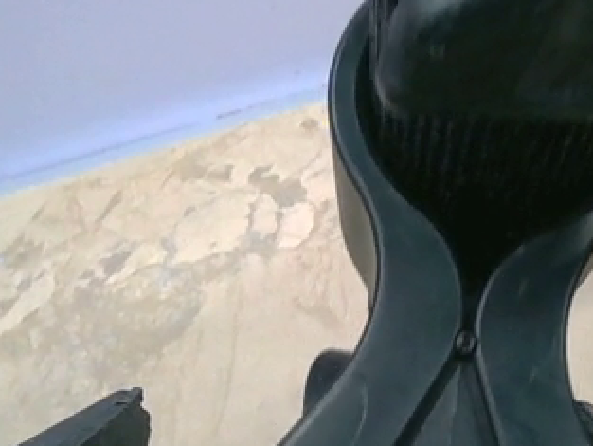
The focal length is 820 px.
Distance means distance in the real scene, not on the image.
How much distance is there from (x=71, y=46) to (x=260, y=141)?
144 millimetres

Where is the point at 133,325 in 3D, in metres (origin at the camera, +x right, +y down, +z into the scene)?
(-0.099, 0.064, 0.514)

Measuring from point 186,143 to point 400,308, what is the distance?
53.8cm

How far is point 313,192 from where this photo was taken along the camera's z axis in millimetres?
585

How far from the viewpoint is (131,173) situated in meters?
0.61

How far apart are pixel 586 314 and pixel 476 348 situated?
1.405 ft

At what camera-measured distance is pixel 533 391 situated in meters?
0.10

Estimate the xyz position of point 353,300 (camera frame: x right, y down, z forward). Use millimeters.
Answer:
(37, 50, 515)

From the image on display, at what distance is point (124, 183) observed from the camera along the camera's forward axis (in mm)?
602

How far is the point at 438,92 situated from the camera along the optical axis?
69 mm

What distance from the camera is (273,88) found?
0.66m

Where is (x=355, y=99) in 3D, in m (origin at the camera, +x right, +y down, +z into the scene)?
(0.008, -0.017, 0.113)

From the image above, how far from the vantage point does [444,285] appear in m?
0.10

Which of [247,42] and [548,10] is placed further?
[247,42]

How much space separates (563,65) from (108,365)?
0.46 meters

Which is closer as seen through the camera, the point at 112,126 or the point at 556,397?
the point at 556,397

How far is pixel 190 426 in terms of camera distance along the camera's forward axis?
1.515ft

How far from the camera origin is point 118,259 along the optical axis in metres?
0.55

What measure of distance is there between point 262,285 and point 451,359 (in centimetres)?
43.1

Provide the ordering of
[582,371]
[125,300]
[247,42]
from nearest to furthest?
1. [582,371]
2. [125,300]
3. [247,42]

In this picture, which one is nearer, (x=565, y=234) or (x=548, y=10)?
(x=548, y=10)

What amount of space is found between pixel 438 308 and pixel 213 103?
56.4cm

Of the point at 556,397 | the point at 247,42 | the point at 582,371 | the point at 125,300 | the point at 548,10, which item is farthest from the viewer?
the point at 247,42
